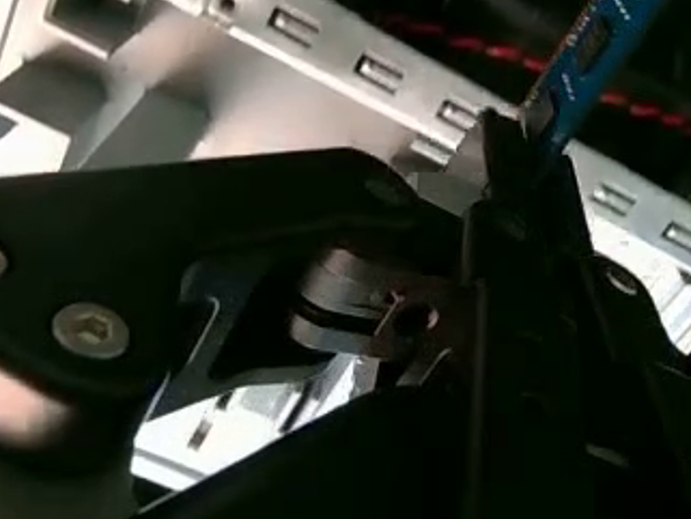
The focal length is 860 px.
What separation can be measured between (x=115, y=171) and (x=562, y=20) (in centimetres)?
14.0

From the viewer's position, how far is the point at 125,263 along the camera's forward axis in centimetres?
8.7

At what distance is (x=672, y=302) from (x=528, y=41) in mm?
261

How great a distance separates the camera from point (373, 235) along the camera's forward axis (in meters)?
0.110

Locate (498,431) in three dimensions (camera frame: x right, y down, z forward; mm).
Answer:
(14, 16, 80)

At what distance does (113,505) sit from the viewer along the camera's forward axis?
78mm

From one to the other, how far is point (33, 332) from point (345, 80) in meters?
0.135

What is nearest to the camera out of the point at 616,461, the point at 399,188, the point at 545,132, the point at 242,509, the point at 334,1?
the point at 242,509

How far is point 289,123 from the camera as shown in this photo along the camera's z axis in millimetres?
389

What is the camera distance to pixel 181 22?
371 mm

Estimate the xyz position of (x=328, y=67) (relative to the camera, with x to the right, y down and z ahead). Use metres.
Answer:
(-0.004, -0.045, 0.199)

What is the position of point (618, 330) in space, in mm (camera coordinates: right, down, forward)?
(37, 10, 112)

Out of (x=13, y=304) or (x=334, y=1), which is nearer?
(x=13, y=304)

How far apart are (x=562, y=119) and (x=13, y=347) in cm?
10.8

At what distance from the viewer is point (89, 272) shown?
85 millimetres

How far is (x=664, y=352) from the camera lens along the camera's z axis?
0.112 metres

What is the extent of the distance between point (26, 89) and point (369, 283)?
0.303 metres

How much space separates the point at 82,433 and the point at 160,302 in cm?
1.5

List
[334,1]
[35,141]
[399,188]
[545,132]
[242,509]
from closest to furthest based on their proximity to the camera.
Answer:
[242,509] < [399,188] < [545,132] < [334,1] < [35,141]

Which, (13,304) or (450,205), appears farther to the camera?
(450,205)

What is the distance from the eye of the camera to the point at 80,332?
7.8cm

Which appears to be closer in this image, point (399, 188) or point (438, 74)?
point (399, 188)

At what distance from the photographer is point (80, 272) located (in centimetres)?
8.4
